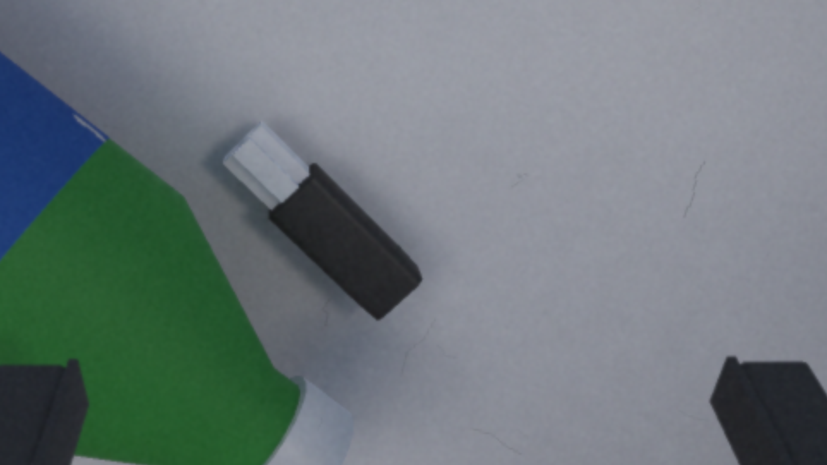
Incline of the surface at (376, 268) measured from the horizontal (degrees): 0
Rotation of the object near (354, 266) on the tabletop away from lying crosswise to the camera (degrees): 48
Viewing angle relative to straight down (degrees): 20
